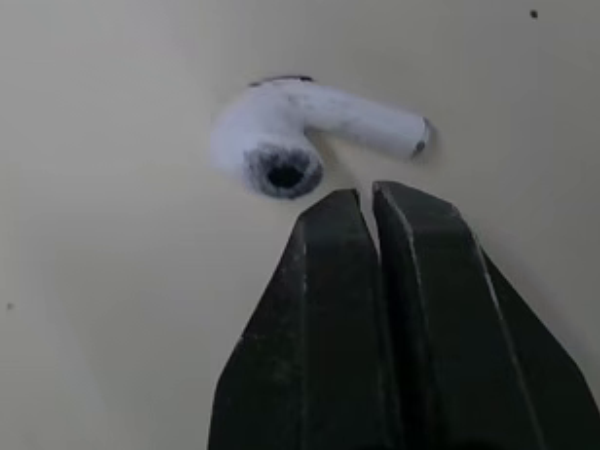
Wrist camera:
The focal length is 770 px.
**Depth estimate for the spot at pixel 357,361, please. Answer in cm. No need to be exact. Return JSON.**
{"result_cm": 7}

**What's the distance from my viewpoint to the spot at pixel 145,262, in cm? No need to be exact. Return JSON.**
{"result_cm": 11}

**For this image, is the camera closer to the spot at pixel 460,347 or not, when compared with the spot at pixel 486,189? Return JSON.**
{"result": true}

**In terms of distance to the camera, which is greater: the spot at pixel 75,376 or the spot at pixel 445,431? Return JSON.**
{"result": "spot at pixel 75,376"}

